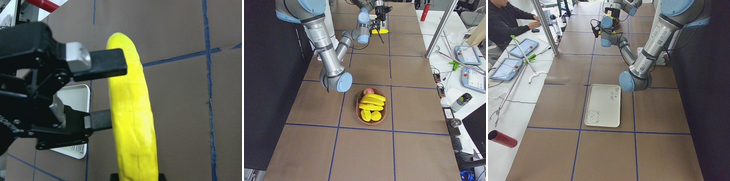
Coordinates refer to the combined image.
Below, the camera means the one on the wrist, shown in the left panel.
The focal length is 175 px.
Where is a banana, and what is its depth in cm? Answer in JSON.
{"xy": [132, 125], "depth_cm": 15.4}
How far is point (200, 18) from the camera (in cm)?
40.4
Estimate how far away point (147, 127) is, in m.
0.15
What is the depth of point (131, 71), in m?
0.17
